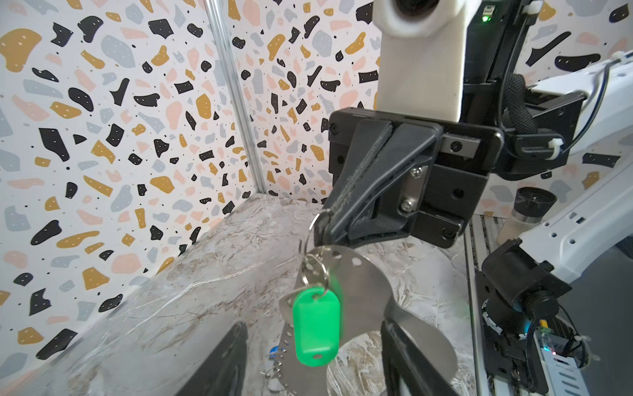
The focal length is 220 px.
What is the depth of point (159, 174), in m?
0.596
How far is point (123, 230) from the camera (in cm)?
54.1
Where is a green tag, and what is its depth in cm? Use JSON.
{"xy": [315, 311], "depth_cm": 9.4}
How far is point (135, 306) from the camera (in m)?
0.517
